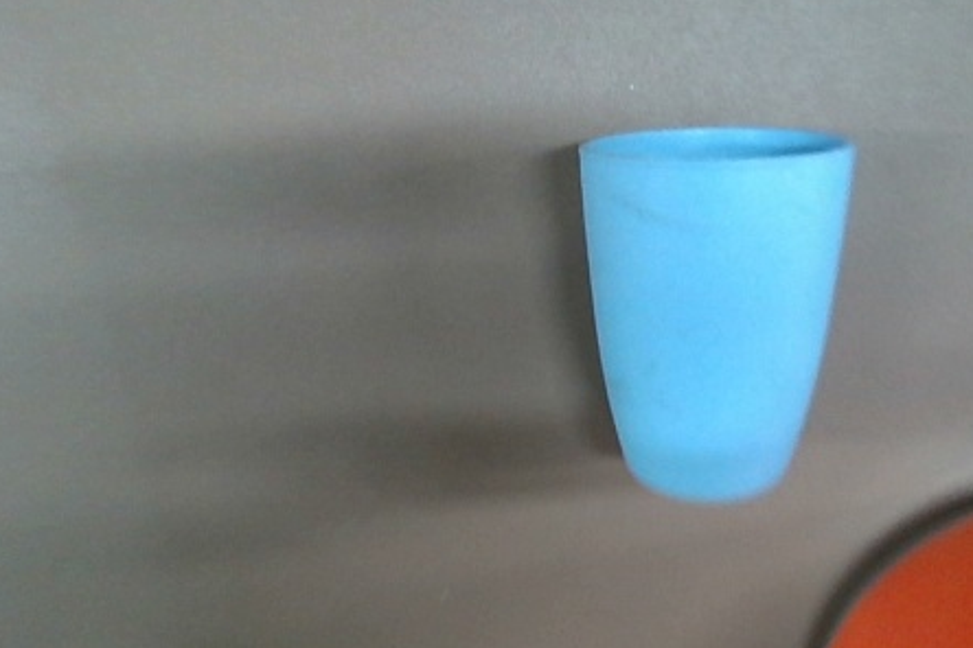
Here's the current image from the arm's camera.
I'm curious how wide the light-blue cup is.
67 millimetres
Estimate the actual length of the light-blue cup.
117 millimetres
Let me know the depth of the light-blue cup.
215 millimetres
